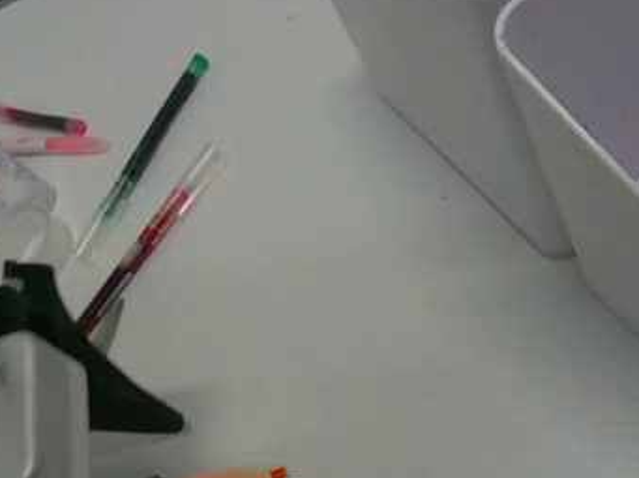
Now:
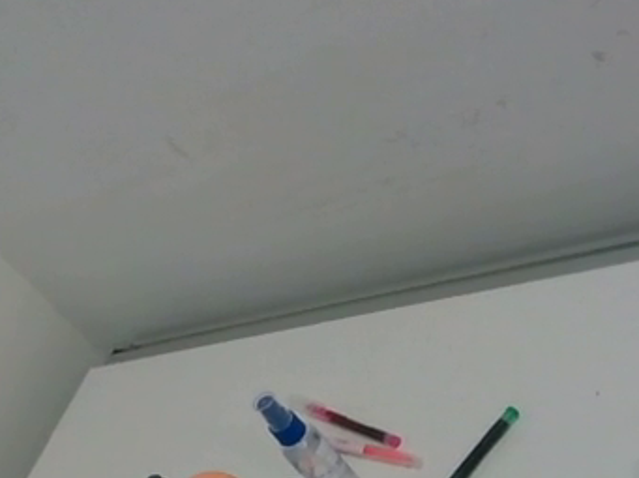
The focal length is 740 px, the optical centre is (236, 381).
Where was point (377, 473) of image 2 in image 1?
[62, 168]
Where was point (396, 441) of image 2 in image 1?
[81, 127]
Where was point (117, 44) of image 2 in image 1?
out of view
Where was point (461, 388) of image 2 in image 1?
[150, 49]
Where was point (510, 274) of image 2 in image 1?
out of view
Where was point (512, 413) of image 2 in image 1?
[200, 62]
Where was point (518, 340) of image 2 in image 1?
out of view
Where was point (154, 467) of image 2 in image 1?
out of view
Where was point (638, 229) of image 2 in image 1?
out of view
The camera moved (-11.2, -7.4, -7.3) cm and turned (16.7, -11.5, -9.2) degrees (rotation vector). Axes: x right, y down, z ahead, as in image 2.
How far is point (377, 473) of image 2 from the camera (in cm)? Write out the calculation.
Same point in image 1: (62, 168)
Lens distortion: small
With the camera's turn undone = (62, 168) rotated by (-16.7, 11.5, 9.2) degrees = (235, 380)
Parallax in x = 235 - 377 = -142 px
Pixels from centre = 235 - 236 = -1 px
Depth = (focal length · move right - pixels from centre · move ahead) / parallax = (740 · (-11.2) - (-1) · (-7.3)) / (-142) = (-8288 - 7.3) / (-142) = -8295.3 / (-142) = 58.4 cm
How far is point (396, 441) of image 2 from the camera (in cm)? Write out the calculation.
Same point in image 1: (81, 127)
Lens distortion: small
With the camera's turn undone = (81, 127) rotated by (-16.7, 11.5, 9.2) degrees = (259, 346)
Parallax in x = 259 - 396 = -137 px
Pixels from centre = 259 - 236 = 23 px
Depth = (focal length · move right - pixels from centre · move ahead) / parallax = (740 · (-11.2) - 23 · (-7.3)) / (-137) = (-8288 - (-167.9)) / (-137) = -8120.1 / (-137) = 59.3 cm
